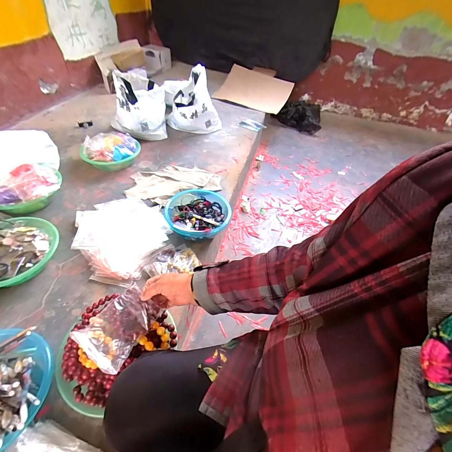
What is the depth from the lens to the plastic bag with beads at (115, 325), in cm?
50.7
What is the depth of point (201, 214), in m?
0.817
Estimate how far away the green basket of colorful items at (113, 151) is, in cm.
108.3
